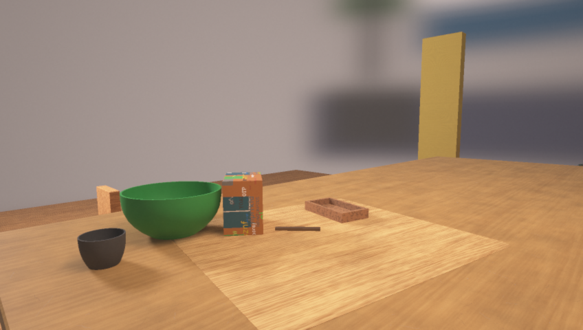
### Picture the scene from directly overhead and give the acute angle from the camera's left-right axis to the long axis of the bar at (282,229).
3°

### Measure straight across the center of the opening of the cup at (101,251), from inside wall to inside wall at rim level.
0.047 m

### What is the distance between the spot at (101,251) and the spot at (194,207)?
0.121 m

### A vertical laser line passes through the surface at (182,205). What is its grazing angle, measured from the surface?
4°

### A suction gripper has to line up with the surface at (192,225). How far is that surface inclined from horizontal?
53°

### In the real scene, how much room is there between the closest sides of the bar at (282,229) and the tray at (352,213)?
0.048 m

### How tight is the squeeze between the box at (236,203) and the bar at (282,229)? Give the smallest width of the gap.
0.018 m

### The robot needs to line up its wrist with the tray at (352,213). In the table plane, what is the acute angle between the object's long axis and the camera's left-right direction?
58°

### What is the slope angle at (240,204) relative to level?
90°

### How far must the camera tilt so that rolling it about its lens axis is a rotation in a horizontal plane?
83°

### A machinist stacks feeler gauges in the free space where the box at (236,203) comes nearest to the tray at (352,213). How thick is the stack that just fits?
0.097 m

